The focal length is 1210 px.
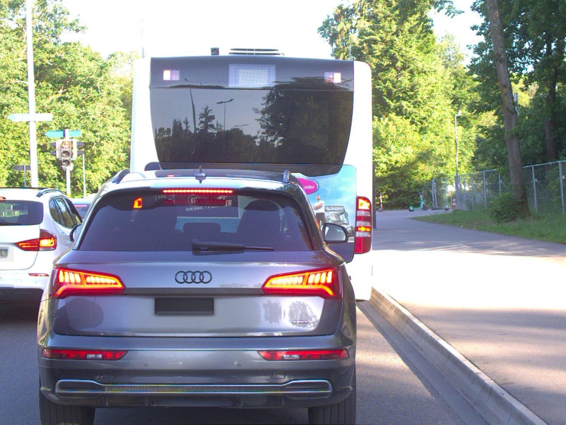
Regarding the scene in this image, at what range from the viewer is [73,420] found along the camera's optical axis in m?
7.04

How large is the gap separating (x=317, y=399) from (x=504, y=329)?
5.43 metres

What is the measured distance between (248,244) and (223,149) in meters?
5.88

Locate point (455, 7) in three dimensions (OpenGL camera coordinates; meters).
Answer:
(6.28, 7.40, -44.18)

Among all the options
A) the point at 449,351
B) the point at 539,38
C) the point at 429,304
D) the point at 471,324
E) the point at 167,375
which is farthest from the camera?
the point at 539,38

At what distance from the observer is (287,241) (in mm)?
7237

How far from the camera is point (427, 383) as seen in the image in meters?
9.73

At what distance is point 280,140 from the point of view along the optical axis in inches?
486

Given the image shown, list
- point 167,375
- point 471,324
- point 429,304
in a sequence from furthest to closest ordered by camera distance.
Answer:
point 429,304 → point 471,324 → point 167,375

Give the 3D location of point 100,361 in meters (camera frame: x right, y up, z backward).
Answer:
(-0.99, -0.80, -6.53)

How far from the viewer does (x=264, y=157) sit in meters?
12.3

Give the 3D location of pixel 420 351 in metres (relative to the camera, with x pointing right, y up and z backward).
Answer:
(1.32, -1.32, -11.62)

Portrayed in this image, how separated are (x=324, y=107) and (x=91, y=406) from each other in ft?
20.8

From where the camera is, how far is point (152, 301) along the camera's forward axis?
21.6ft

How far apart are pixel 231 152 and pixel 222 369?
6.04 metres

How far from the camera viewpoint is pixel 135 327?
6562 mm

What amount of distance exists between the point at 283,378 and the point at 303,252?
72 cm

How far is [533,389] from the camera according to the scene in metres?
8.30

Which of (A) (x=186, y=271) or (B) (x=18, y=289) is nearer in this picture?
(A) (x=186, y=271)

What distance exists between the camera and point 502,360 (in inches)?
381

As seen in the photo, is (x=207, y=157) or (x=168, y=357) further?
(x=207, y=157)

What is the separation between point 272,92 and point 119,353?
20.3 ft

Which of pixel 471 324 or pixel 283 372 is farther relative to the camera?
pixel 471 324
